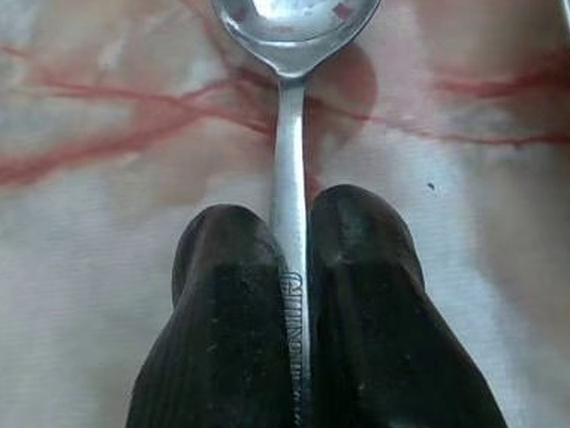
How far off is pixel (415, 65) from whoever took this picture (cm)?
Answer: About 14.6 cm from the camera.
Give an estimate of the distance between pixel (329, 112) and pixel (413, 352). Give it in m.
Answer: Somewhere around 0.086 m.
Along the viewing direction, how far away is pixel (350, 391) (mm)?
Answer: The depth is 63 mm.
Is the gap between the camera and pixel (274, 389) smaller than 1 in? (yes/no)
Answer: no
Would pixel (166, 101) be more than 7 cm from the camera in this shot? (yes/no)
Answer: yes
